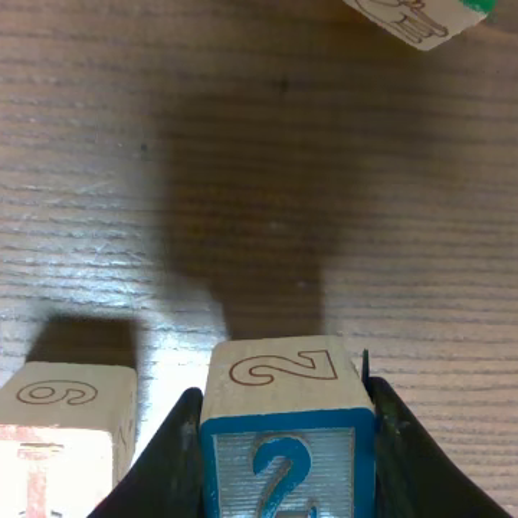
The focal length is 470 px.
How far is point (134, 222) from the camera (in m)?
0.119
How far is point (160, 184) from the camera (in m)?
0.118
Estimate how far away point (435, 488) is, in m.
0.057
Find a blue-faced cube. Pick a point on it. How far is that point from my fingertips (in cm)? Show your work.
Where the fingertips would meet: pixel (273, 428), depth ≈ 9.5 cm
Blue-faced cube: pixel (287, 430), depth ≈ 7.6 cm
Ahead = object depth - fingertip depth = 7.6 - 9.5 = -1.9 cm
Right of the fingertips ≈ 0.2 cm
Down from the fingertips ≈ -0.7 cm
Straight-line distance = √(ahead² + right² + down²) = √((-1.9)² + 0.2² + (-0.7)²) = 2.0 cm
